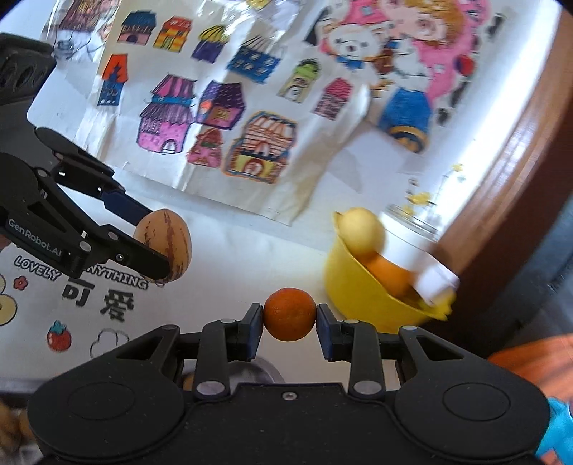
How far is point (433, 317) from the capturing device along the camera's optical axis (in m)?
0.30

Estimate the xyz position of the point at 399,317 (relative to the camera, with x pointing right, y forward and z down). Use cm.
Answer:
(14.2, 31.8, 9.2)

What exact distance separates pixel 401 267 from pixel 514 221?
247mm

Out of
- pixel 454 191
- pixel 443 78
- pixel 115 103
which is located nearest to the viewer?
pixel 115 103

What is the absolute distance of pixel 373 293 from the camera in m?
0.30

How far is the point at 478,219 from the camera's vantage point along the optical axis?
34.7 centimetres

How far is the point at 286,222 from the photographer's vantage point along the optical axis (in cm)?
44.6

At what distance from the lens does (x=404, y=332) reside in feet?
0.29

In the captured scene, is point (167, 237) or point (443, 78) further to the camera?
point (443, 78)

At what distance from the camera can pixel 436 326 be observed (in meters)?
0.53

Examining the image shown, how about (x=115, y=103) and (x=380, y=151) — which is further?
(x=380, y=151)

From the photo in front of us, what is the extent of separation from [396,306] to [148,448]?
0.31 metres

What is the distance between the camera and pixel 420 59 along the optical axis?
0.935ft

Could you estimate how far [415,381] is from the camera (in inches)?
2.12

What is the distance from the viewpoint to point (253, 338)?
0.11 metres

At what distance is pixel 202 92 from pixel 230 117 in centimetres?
5.1

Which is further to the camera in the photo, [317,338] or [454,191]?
[454,191]

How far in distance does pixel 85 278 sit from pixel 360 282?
1.039ft

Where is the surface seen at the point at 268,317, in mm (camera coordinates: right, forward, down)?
(-11, 143, 39)

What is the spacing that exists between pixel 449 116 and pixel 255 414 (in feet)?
1.57

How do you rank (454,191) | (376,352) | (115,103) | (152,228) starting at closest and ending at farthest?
(376,352) < (152,228) < (115,103) < (454,191)

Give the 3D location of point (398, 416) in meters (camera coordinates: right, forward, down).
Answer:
(0.022, 0.043, 0.034)

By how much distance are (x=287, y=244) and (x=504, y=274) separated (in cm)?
48.2
